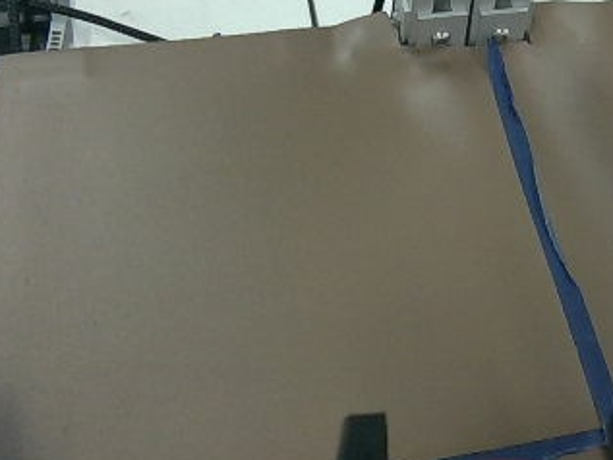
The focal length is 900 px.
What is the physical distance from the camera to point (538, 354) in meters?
0.353

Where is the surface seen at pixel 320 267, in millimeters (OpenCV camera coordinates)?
(6, 16, 380)

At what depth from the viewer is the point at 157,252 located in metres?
0.388

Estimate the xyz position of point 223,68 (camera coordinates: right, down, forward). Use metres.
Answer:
(-0.041, -0.080, 0.448)

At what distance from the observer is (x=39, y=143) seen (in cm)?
42.4

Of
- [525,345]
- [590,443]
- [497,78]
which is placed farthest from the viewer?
[497,78]

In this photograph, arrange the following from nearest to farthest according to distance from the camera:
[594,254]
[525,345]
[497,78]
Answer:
[525,345] → [594,254] → [497,78]

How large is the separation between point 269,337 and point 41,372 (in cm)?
8.5

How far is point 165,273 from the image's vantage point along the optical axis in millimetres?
382

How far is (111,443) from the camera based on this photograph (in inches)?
13.43

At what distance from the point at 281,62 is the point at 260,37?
0.070ft

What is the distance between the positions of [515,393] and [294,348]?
8.7 cm

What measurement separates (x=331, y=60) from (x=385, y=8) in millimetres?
45

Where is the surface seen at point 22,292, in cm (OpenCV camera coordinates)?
(-11.2, 2.4, 38.0)

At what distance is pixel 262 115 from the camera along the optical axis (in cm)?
43.0

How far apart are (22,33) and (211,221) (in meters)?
0.205

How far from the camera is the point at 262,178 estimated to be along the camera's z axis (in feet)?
1.341

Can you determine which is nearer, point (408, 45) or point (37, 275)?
point (37, 275)

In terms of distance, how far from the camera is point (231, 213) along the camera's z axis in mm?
398

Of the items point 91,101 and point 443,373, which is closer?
point 443,373

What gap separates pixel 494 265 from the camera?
37.8cm

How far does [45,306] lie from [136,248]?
0.041m

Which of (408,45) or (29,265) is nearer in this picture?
(29,265)
